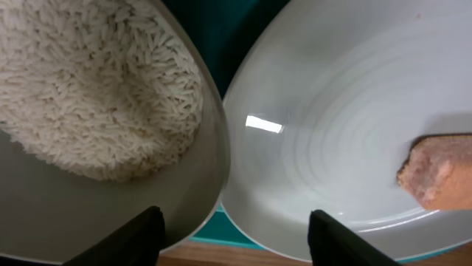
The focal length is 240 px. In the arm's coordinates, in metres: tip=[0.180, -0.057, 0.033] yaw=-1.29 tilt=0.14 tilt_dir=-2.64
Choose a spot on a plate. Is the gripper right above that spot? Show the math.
Plate: at (351, 84)
Going straight down, the gripper lands at: (233, 163)
Gap right in the picture ~ 0.052 m
Gap up in the picture ~ 0.041 m
Picture right, in the arm's axes = (cos(yaw), sin(yaw)) = (cos(-1.29), sin(-1.29)) = (0.277, -0.961)
Picture up, in the arm's axes = (-sin(yaw), cos(yaw)) = (0.961, 0.277)
Move = gap right * picture right + gap up * picture up = 0.052 * (0.277, -0.961) + 0.041 * (0.961, 0.277) = (0.054, -0.039) m
Goal = tip + move = (0.180, -0.057) + (0.054, -0.039) = (0.234, -0.096) m
Length of the move = sqrt(0.054**2 + (-0.039)**2) = 0.067 m
Lined up (within 0.02 m)? 0.067 >= 0.02, so no
